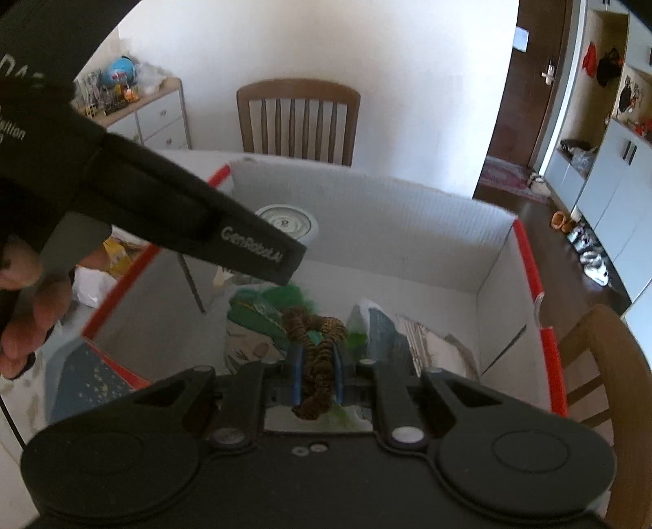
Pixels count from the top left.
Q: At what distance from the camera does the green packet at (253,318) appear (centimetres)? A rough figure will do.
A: 22cm, roughly.
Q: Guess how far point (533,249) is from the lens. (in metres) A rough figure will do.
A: Close to 1.55m.
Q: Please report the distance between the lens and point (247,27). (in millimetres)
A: Point (247,27) sits about 808mm away.
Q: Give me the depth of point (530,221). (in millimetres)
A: About 1752mm from the camera.
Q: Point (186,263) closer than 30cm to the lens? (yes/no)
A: yes
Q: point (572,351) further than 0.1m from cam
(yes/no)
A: yes
